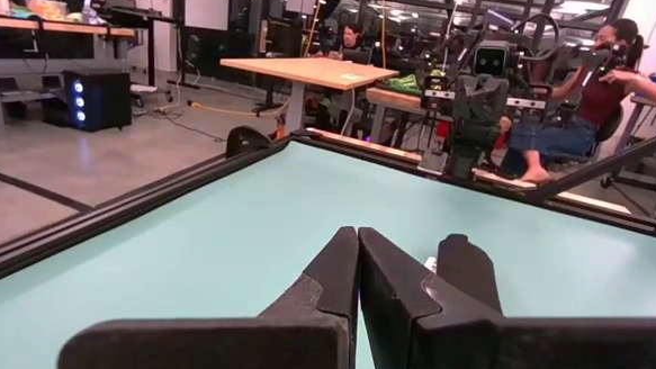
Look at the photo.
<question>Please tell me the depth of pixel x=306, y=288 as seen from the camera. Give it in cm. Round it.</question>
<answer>Roughly 7 centimeters.</answer>
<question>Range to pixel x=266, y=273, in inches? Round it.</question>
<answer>Its depth is about 16 inches.</answer>
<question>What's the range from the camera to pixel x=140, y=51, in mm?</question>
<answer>3527 millimeters, roughly.</answer>
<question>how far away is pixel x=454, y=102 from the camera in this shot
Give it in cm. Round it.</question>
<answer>The camera is 59 centimeters from pixel x=454, y=102.</answer>
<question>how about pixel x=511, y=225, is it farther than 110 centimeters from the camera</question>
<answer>no</answer>
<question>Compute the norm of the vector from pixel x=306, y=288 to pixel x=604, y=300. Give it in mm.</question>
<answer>Estimated: 566 millimeters.</answer>
